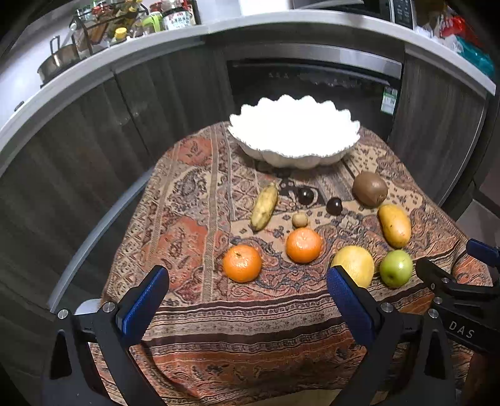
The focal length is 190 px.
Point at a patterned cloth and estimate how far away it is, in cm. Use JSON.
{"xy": [219, 328], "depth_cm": 20.0}
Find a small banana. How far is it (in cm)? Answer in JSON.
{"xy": [265, 207], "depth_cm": 28.4}
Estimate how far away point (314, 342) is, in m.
0.174
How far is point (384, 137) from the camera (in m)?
0.478
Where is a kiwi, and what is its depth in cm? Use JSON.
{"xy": [369, 188], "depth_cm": 25.6}
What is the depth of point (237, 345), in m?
0.184
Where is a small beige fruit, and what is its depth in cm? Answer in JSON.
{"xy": [300, 219], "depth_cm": 26.9}
